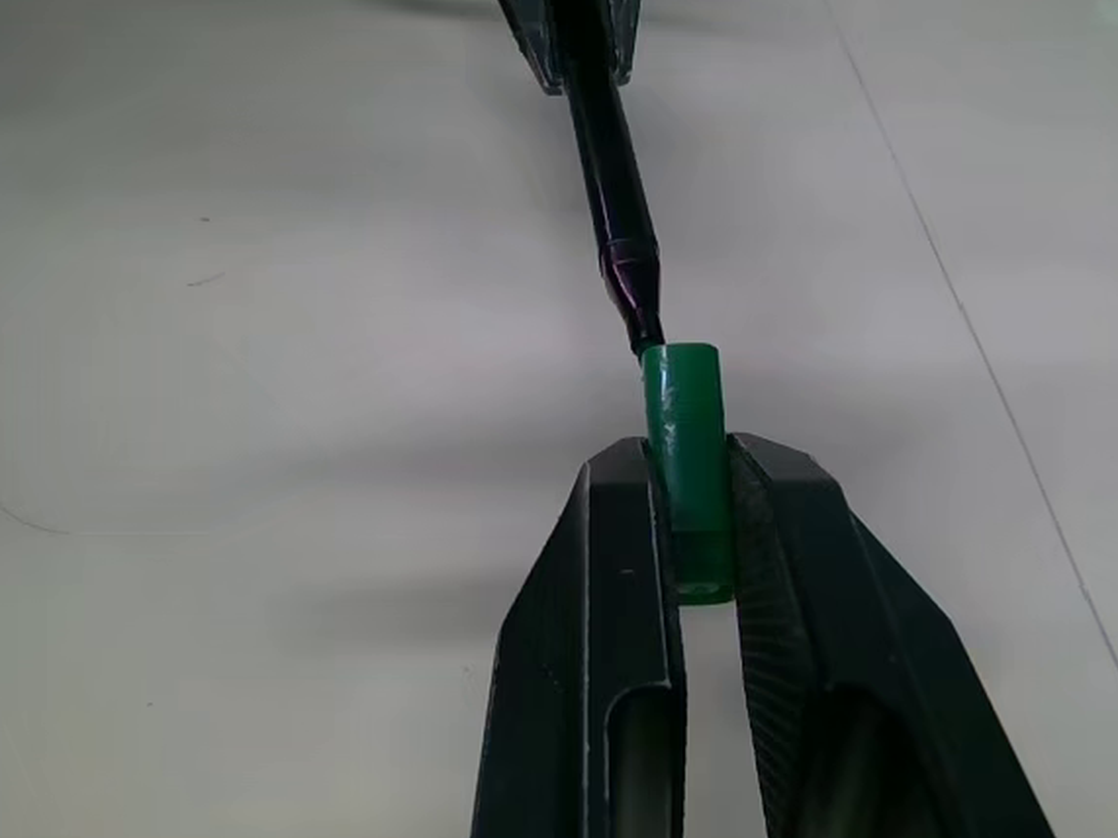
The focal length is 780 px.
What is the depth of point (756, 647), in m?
0.077
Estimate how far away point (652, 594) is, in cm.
6.7
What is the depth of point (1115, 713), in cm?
22.5
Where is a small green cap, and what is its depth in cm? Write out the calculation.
Location: (686, 459)
Edges: (678, 343), (705, 604)
Span in pixels = sqrt((705 - 678)^2 + (604 - 343)^2) = 262 px
Physical span ≈ 3.4 cm
Depth = focal length * physical span / span in pixels = 780 * 3.4 / 262 = 10.1 cm
